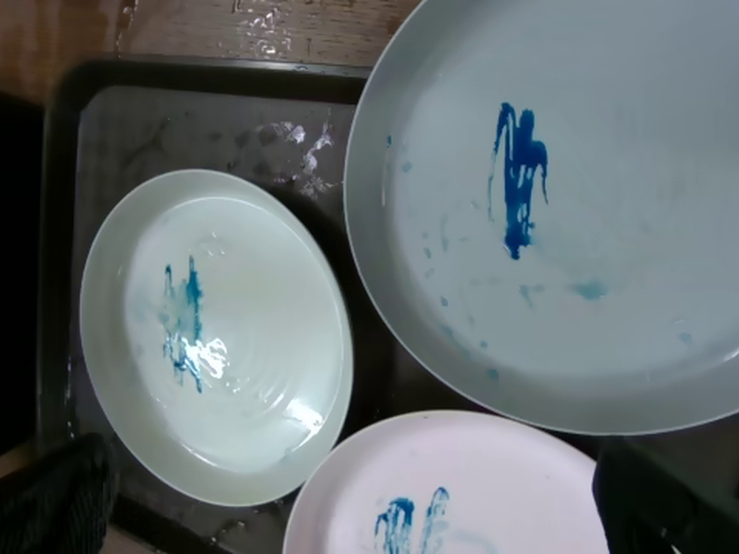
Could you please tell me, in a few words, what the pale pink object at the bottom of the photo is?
A plate with blue marks
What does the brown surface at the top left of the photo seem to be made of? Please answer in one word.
Wood
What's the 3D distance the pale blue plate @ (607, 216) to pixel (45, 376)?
14.3 in
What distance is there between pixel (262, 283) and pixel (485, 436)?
5.4 in
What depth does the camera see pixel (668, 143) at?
7.1 in
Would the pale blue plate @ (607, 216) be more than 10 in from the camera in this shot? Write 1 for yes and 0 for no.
0
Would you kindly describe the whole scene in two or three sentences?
Three pale dishes, one greenish white, one bluish grey and one pinkish, sit on or over a dark tray, and each has streaks of blue on it. The tray rests on a brown wooden surface, and there are wet spots on both. Dark gripper parts are visible at the lower left and lower right edges.
